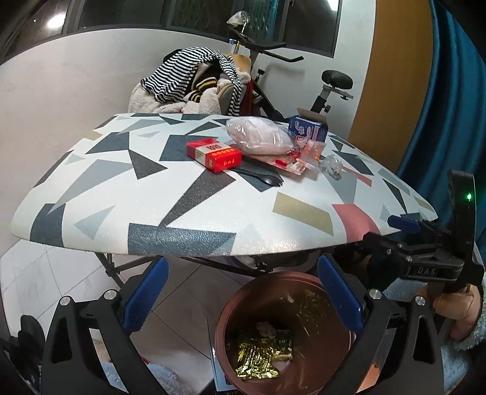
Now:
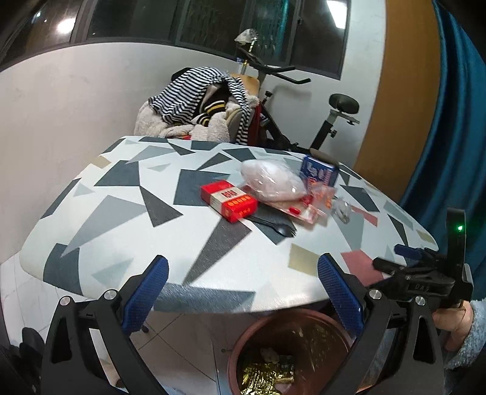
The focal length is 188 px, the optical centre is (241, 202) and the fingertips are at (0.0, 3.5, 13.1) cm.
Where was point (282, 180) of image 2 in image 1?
[266, 133]
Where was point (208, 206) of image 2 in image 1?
[194, 160]
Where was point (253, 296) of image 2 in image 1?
[233, 237]
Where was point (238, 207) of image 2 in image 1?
[221, 156]
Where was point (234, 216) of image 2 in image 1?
[218, 167]
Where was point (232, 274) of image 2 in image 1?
[212, 217]
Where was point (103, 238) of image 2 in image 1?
[88, 193]
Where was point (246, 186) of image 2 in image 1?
[233, 144]
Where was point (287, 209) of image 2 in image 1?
[273, 162]
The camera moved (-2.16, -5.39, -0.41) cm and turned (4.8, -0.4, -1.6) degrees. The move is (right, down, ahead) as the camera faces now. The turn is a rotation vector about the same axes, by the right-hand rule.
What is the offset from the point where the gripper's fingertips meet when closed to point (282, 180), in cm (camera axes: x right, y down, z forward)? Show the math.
Same point in image 1: (266, 133)
Lens distortion: too large to triangulate
Depth ≈ 31.0 cm
Right of the camera = (x - centre x) * depth / focal length = (282 - 241) * 31.0 / 188 = 6.8 cm
Down from the camera = (y - centre y) * depth / focal length = (180 - 202) * 31.0 / 188 = -3.6 cm
Offset = (right, down, depth) - fingertips = (6.8, -3.6, 31.0) - (0.0, 3.5, 13.1) = (6.8, -7.1, 17.9) cm
Between the fingers? no
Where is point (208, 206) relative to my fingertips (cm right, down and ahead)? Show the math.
Same point in image 1: (194, 160)
Lens distortion: small
Without the rotation = (194, 160) rotated by (-4.8, 0.4, 1.6) degrees = (197, 175)
Shift in y = 175 - 206 = -31 px
Pixels from centre = 175 - 202 = -27 px
Depth = (focal length * move down - pixels from centre * move ahead) / shift = (188 * (-5.39) - (-27) * (-0.41)) / (-31) = (-1013.32 - 11.07) / (-31) = -1024.39 / (-31) = 33.0 cm
Right of the camera = (x - centre x) * depth / focal length = (208 - 241) * 33.0 / 188 = -5.8 cm
Down from the camera = (y - centre y) * depth / focal length = (206 - 202) * 33.0 / 188 = 0.7 cm
Offset = (right, down, depth) - fingertips = (-5.8, 0.7, 33.0) - (0.0, 3.5, 13.1) = (-5.8, -2.8, 19.9) cm
Between the fingers? no
